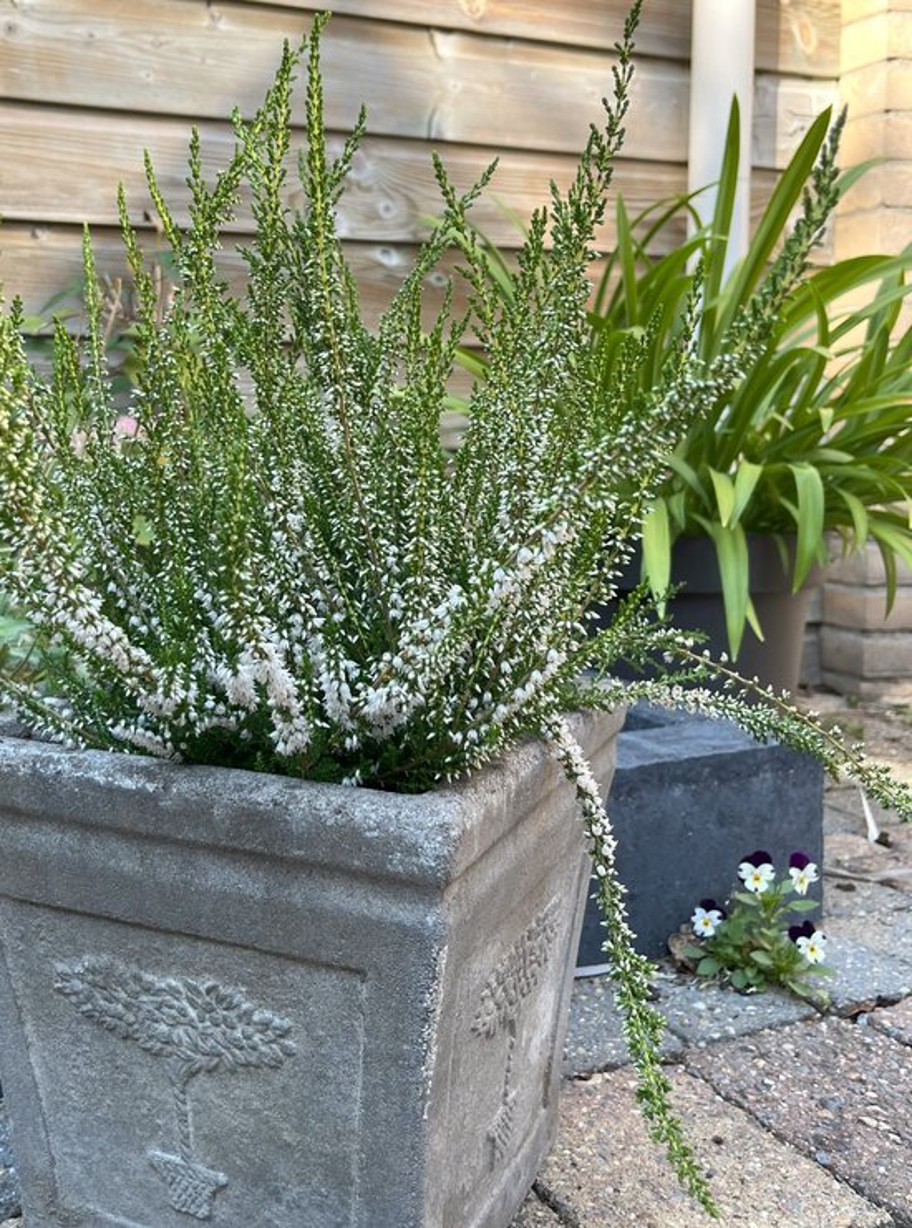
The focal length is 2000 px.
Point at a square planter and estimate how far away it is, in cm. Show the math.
Location: (700, 817)
Edges: (577, 963), (773, 744)
Apparent size = sqrt((773 - 577)^2 + (963 - 744)^2) = 294 px
Real size ≈ 18.4 cm
Distance from the camera = focal length * real size / apparent size = 2000 * 18.4 / 294 = 125.2 cm
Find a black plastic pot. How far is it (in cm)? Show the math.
Location: (765, 600)
Edges: (637, 554), (801, 650)
Apparent size = sqrt((801 - 637)^2 + (650 - 554)^2) = 190 px
Real size ≈ 14.2 cm
Distance from the camera = focal length * real size / apparent size = 2000 * 14.2 / 190 = 149.5 cm
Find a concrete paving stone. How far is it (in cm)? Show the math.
Location: (723, 1010)
Edges: (659, 1006), (814, 1013)
Apparent size = sqrt((814 - 659)^2 + (1013 - 1006)^2) = 155 px
Real size ≈ 9.3 cm
Distance from the camera = focal length * real size / apparent size = 2000 * 9.3 / 155 = 120.0 cm
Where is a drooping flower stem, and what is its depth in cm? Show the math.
Location: (630, 971)
Edges: (561, 718), (715, 1215)
Apparent size = sqrt((715 - 561)^2 + (1215 - 718)^2) = 520 px
Real size ≈ 22.1 cm
Distance from the camera = focal length * real size / apparent size = 2000 * 22.1 / 520 = 85.0 cm
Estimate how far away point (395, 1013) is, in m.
0.84
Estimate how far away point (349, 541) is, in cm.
88.3
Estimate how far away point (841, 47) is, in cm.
191.6
